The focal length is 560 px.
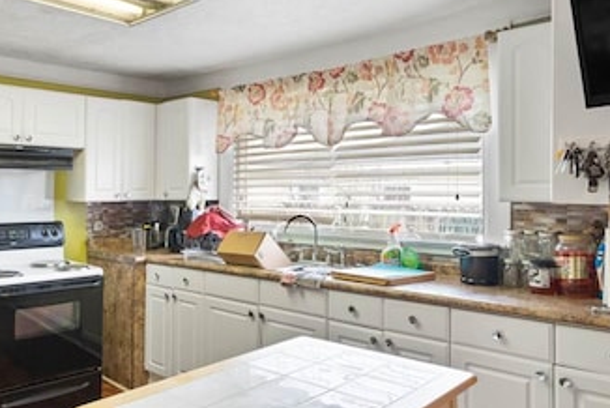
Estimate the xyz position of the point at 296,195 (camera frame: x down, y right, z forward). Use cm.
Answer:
(-6, -8, 371)

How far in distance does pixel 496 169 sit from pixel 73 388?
8.61 feet

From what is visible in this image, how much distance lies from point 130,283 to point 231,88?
1.53 metres

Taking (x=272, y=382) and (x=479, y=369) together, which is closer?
(x=272, y=382)

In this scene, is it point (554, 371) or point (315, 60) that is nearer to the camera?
point (554, 371)

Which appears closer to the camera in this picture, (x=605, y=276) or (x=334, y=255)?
(x=605, y=276)

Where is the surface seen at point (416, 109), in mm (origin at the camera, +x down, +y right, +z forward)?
(-498, 562, 3040)

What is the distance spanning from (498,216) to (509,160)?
431mm

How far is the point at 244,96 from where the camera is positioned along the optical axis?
12.7ft

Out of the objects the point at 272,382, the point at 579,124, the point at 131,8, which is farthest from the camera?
the point at 131,8

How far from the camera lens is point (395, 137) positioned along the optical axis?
320 cm

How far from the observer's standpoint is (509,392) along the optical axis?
7.34ft

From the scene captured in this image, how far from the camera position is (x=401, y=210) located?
10.5 feet

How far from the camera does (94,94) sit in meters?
3.93

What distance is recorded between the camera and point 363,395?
143 cm

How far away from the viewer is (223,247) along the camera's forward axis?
321 centimetres

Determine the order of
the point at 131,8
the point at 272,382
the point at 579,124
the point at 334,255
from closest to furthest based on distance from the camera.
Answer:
the point at 272,382
the point at 579,124
the point at 131,8
the point at 334,255

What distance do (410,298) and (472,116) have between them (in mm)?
978

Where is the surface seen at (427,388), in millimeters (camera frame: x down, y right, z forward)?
(472, 302, 1511)

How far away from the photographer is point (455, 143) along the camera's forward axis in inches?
118

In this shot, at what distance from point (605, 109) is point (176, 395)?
1696mm

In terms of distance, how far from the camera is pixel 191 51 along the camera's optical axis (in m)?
3.42

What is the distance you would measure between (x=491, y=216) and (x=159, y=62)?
229cm
